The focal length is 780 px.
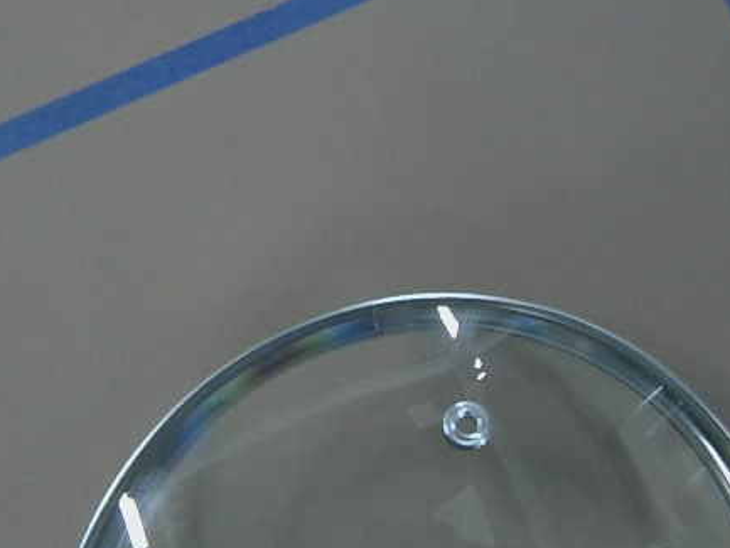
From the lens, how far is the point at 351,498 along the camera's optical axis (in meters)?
0.22

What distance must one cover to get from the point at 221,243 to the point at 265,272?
0.050 ft

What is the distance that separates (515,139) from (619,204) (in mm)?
37

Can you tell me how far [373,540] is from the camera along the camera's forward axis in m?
0.22

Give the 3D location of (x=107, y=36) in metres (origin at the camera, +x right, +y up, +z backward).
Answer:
(-0.077, 0.071, -0.240)

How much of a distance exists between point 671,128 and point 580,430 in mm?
96

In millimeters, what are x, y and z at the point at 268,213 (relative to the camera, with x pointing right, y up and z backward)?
(-28, 18, -231)

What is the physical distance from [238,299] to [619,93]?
13.0cm

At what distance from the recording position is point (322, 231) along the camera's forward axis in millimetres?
230

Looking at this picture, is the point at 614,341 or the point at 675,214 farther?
the point at 675,214

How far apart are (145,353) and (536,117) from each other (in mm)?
134

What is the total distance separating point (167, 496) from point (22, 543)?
43 millimetres

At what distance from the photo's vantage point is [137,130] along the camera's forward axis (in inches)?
9.27

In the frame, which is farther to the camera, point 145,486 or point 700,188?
point 700,188

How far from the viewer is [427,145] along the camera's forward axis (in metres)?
0.23

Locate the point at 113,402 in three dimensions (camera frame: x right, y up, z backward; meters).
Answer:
(-0.070, -0.036, -0.226)

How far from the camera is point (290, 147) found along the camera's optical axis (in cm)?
23.4

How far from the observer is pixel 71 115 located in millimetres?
236

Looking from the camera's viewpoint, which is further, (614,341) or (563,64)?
(563,64)

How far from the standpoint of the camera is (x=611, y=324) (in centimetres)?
22.5

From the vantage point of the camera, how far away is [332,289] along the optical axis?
228 millimetres
